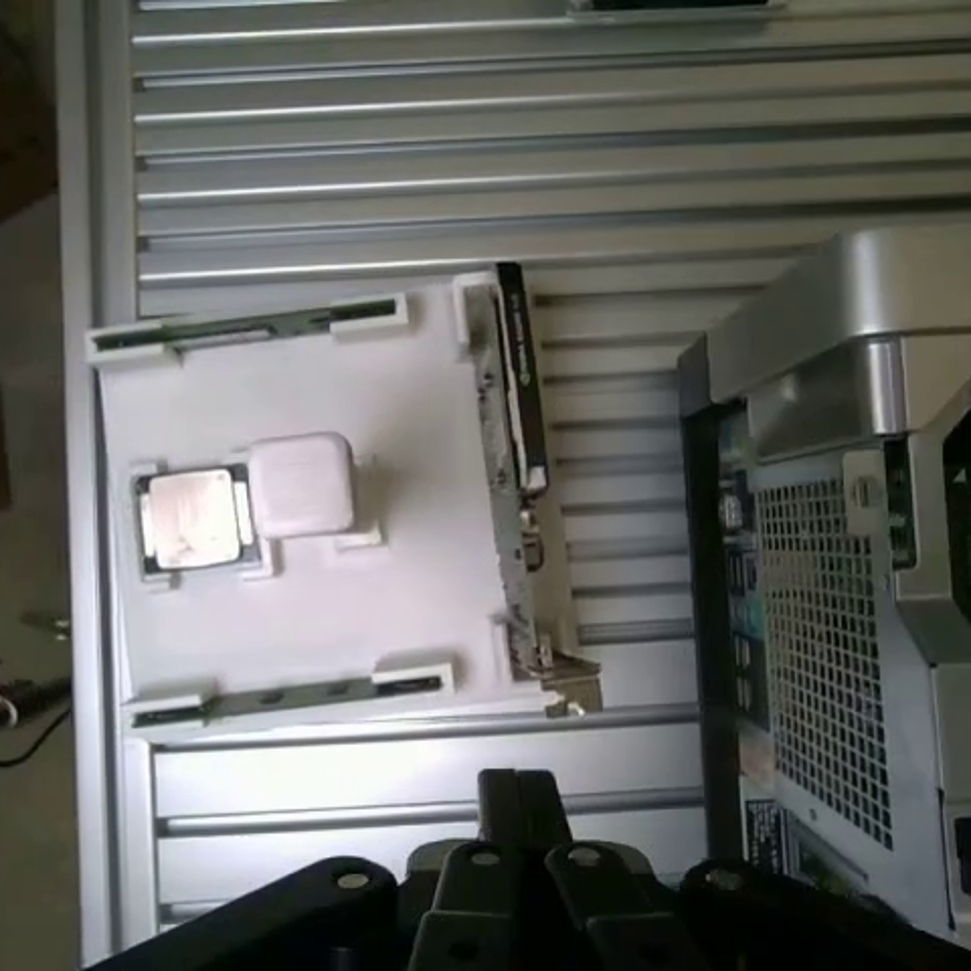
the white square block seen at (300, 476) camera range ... 230mm.
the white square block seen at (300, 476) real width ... 29mm.
